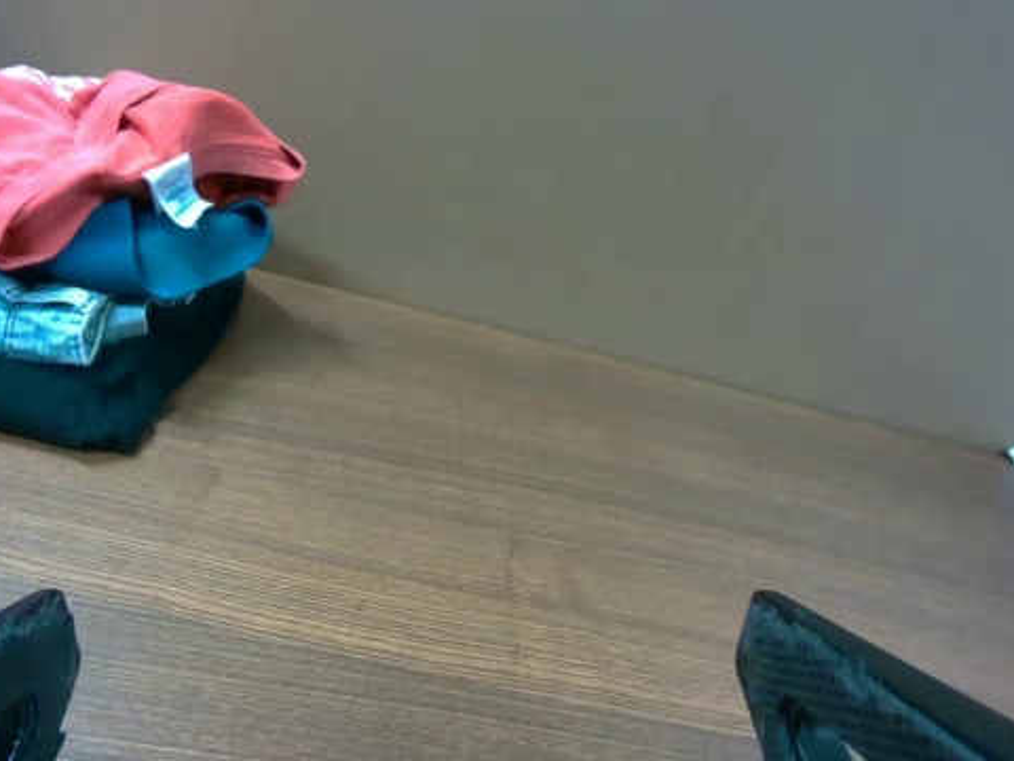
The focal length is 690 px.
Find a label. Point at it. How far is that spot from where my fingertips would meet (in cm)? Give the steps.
Where the fingertips would meet: pixel (406, 624), depth ~ 9.5 cm
Label: pixel (180, 201), depth ~ 39.6 cm
Forward = object depth - fingertip depth = 39.6 - 9.5 = 30.1 cm
Right of the fingertips ~ -13.4 cm
Down from the fingertips ~ -13.8 cm
Distance = sqrt(forward**2 + right**2 + down**2) = sqrt(30.1**2 + (-13.4)**2 + (-13.8)**2) = 35.7 cm
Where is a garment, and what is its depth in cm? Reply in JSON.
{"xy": [81, 409], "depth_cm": 35.4}
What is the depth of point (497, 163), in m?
0.560
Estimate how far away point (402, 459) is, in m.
0.425
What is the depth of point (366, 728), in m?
0.267
